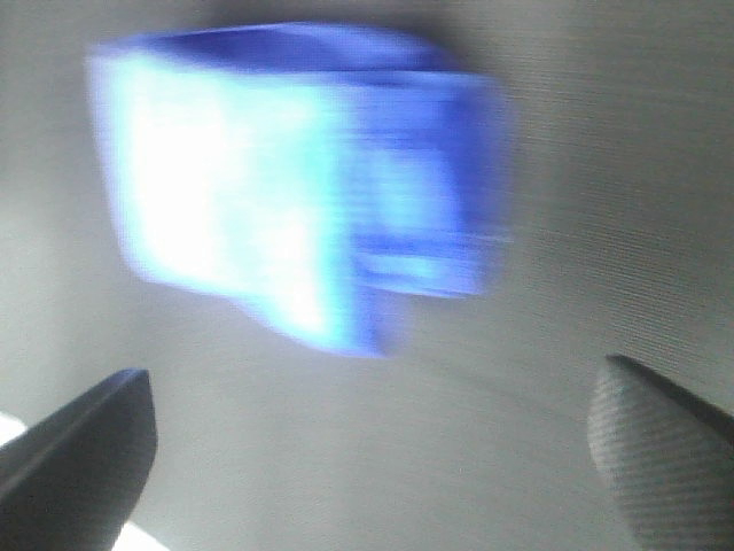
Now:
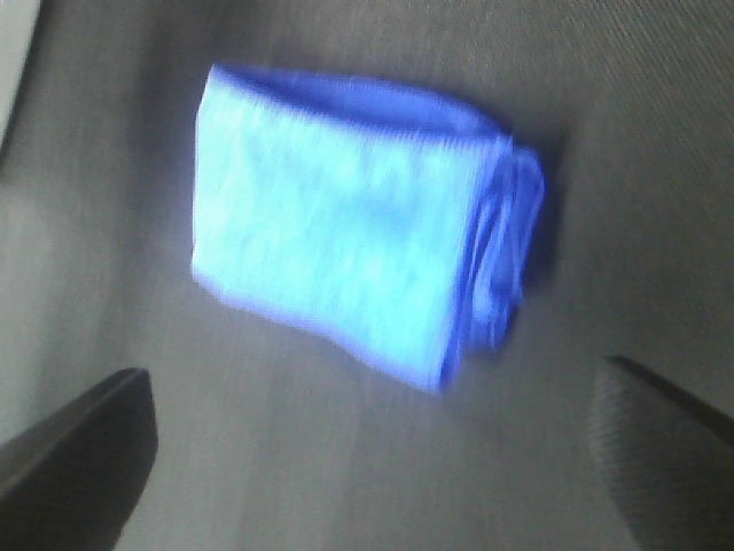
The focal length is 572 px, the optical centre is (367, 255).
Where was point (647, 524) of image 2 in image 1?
on the gripper
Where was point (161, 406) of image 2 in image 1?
[165, 402]
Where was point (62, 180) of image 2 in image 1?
[34, 183]
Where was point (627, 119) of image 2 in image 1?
[594, 22]
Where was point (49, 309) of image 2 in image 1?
[50, 314]
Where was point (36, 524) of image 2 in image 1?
on the gripper
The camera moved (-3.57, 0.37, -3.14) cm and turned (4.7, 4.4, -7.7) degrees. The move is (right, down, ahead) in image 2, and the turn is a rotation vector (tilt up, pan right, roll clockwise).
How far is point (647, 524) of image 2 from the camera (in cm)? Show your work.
Match in image 1: it moves with the camera, so can't triangulate
Depth by eye ≈ 10.1 cm
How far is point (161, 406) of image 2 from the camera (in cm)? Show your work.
Match in image 1: (165, 402)
Lens distortion: small
Without the rotation = (165, 402) rotated by (-4.7, -4.4, 7.7) degrees = (86, 425)
Parallax in x = 86 − 161 = -75 px
Pixels from centre = 86 − 367 = -281 px
Depth = (focal length × move right − pixels from centre × move ahead) / parallax = (572 × (-3.57) − (-281) × (-3.14)) / (-75) = (-2042.04 − 882.34) / (-75) = -2924.38 / (-75) = 39.0 cm
